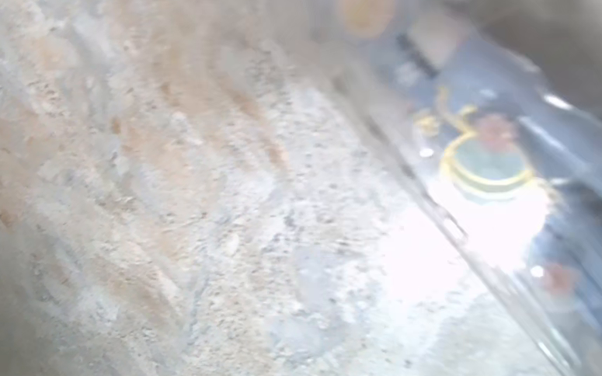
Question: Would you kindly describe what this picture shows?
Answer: A blurry close-up of a mottled beige, grey and white stone-like surface, with a shiny, bluish, see-through item bearing a yellow-rimmed round design and a bright glare on the right.

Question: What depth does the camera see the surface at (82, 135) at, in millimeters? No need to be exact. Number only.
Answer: 168

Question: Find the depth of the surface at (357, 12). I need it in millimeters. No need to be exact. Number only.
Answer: 100

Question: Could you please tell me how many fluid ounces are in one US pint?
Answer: There are 16 US fluid ounces in one US pint.

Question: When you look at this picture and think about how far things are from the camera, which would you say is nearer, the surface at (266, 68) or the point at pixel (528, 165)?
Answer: point at pixel (528, 165)

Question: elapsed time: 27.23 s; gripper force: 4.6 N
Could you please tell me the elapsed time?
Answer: 27.23 s

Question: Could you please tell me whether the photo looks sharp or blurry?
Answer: Blurry

